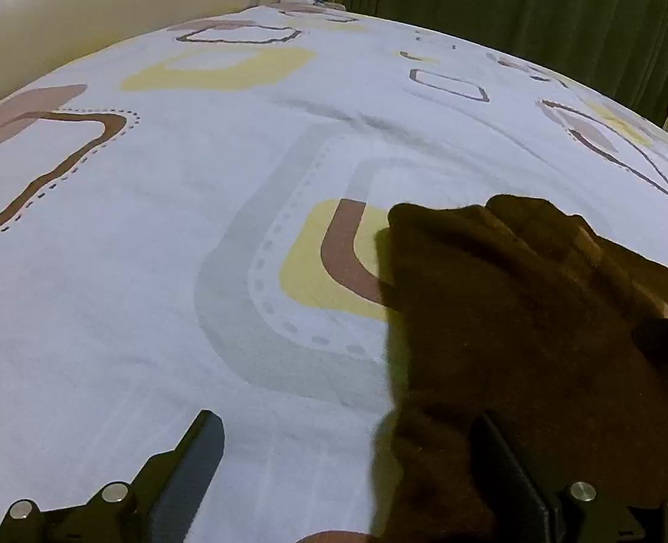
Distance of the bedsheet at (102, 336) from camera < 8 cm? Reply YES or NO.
NO

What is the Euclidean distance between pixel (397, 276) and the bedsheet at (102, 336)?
They're about 11.9 cm apart.

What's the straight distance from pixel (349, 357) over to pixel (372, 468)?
Somewhere around 4.0 cm.

